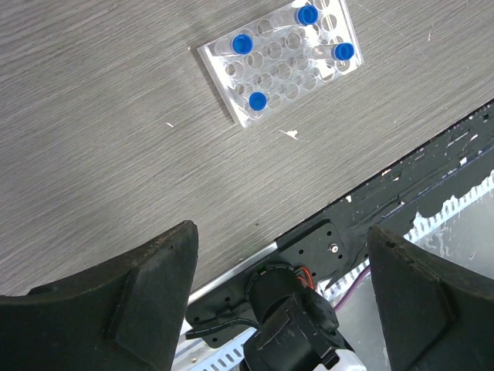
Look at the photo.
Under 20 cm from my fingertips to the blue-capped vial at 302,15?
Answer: yes
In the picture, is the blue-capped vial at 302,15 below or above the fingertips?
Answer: above
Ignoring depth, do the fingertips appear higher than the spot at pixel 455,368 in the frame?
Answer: yes
